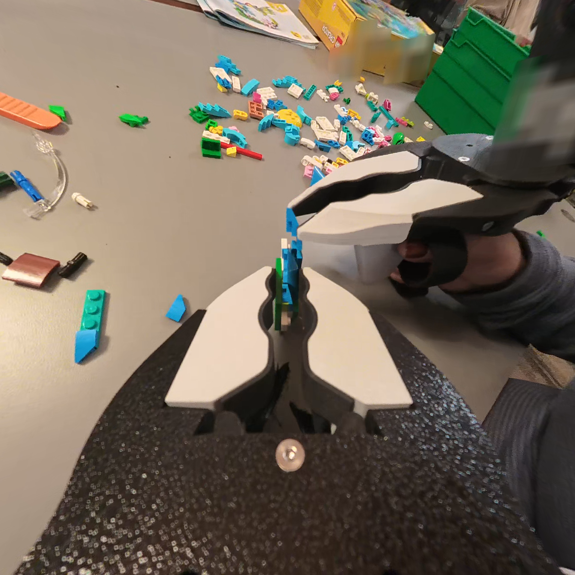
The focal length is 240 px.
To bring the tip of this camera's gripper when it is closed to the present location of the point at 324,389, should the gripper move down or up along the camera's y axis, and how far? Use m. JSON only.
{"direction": "down", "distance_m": 0.038}

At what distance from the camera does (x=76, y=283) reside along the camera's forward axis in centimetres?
13.4

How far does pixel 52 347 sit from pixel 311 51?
21.76 inches

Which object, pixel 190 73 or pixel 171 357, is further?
pixel 190 73

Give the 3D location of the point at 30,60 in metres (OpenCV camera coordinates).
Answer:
(-0.207, -0.182, 0.194)

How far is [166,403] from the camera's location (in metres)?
0.06

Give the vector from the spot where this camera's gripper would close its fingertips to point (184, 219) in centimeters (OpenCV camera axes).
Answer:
(-7.6, -4.1, 3.3)

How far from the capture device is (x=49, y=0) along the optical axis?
23.6 centimetres

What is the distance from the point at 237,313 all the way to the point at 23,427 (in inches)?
4.16

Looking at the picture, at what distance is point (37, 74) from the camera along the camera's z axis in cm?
19.0

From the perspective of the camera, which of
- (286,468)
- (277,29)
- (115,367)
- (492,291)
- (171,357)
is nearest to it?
(286,468)

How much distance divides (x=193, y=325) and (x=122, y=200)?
0.14 meters

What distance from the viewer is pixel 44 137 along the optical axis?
0.550 ft

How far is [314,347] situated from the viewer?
79mm

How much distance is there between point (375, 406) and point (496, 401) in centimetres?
21.5

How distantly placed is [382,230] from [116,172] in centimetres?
18.8

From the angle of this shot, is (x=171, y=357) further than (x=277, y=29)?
No

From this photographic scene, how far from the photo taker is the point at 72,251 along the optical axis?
0.14m

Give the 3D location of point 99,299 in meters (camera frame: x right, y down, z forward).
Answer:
(-0.102, 0.006, 0.132)

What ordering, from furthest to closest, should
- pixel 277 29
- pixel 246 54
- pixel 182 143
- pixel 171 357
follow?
pixel 277 29
pixel 246 54
pixel 182 143
pixel 171 357

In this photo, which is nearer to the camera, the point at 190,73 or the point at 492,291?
the point at 492,291

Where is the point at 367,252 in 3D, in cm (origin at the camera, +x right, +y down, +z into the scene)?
(4.6, -2.0, 13.9)

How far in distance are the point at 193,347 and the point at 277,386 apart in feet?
0.27

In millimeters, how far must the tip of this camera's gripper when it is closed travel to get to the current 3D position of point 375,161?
92

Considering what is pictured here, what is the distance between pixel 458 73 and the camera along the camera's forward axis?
41.4 cm

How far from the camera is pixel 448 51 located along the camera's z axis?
0.42 m

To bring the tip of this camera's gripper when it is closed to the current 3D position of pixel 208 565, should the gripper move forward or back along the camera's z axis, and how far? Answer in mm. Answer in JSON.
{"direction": "back", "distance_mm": 107}
